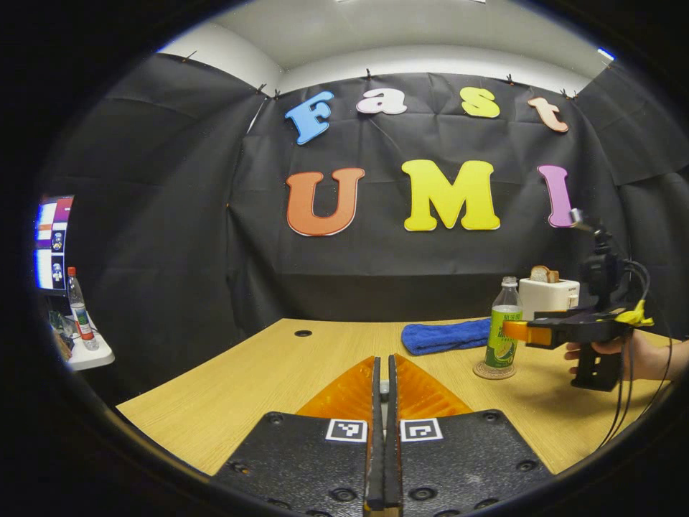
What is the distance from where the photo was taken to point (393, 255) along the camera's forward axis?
0.730m

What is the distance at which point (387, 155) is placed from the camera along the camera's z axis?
76.2cm

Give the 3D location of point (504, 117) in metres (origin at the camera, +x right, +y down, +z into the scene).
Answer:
(0.651, -0.720, 0.630)

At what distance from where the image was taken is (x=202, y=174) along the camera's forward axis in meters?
0.748

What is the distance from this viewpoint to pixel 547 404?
0.163m

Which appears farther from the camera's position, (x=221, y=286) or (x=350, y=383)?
(x=221, y=286)

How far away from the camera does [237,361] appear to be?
0.438 metres

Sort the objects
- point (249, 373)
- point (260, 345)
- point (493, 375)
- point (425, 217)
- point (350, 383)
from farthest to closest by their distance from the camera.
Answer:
1. point (425, 217)
2. point (260, 345)
3. point (249, 373)
4. point (493, 375)
5. point (350, 383)

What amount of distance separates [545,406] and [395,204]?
29.61 inches

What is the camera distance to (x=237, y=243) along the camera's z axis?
34.20 inches

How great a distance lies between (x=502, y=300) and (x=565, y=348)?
285 mm

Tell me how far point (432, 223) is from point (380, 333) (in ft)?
1.424

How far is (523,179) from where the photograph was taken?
607 mm

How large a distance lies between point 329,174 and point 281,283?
0.497 metres

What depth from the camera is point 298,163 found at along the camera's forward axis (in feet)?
2.835

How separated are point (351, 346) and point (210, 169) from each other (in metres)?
0.923

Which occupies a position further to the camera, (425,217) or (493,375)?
(425,217)

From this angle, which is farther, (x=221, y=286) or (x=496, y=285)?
(x=221, y=286)

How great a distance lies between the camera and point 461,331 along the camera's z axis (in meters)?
0.490

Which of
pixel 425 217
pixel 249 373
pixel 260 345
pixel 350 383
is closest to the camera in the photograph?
pixel 350 383

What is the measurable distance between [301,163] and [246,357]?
0.807m

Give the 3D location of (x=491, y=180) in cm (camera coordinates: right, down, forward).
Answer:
(51.3, -32.7, 65.2)

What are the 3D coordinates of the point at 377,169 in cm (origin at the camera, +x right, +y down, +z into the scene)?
(10.8, -36.8, 77.3)
